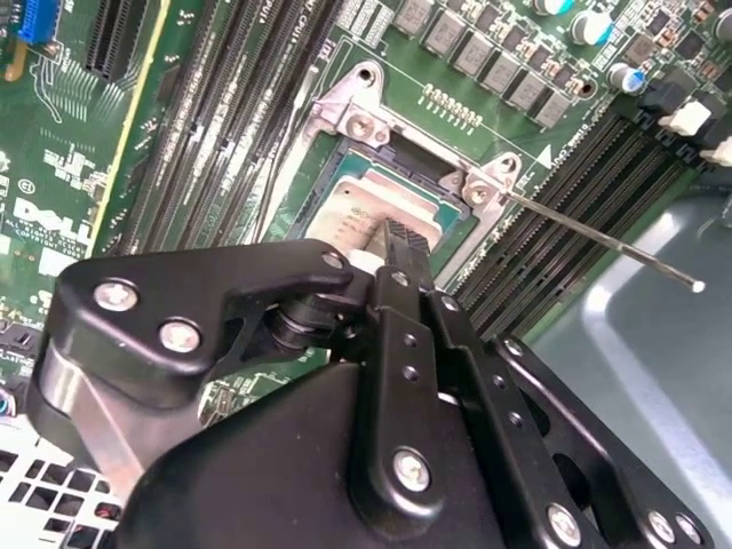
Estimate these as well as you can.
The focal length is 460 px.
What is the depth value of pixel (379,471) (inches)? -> 2.4 inches
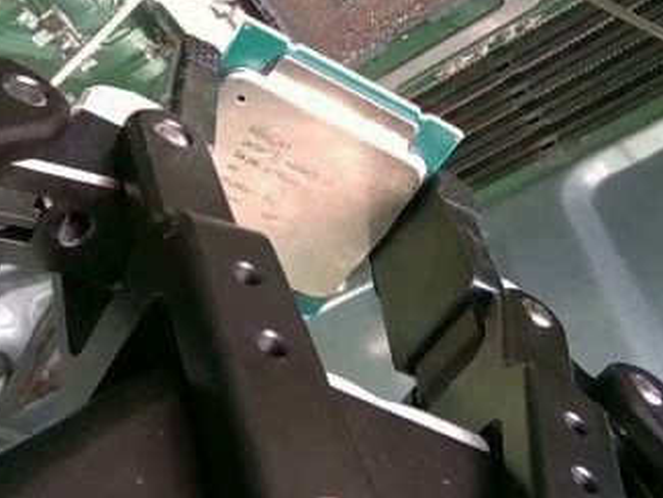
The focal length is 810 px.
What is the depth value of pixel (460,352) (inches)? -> 5.1 inches
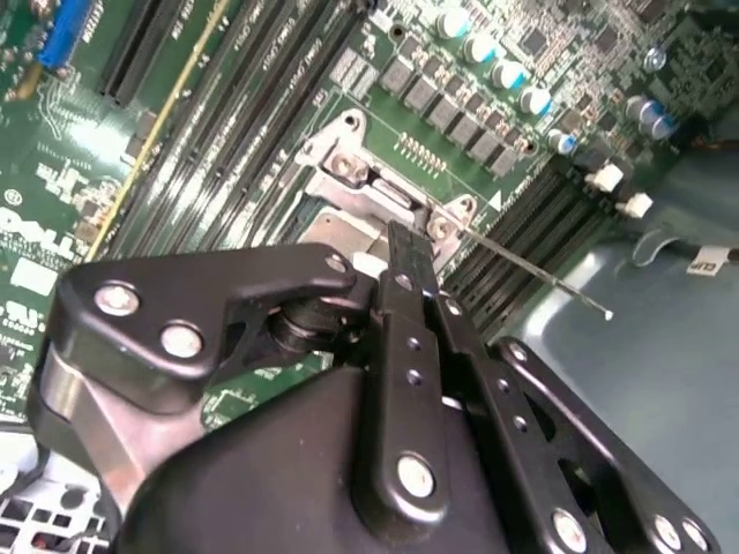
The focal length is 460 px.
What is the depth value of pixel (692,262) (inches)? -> 6.6 inches
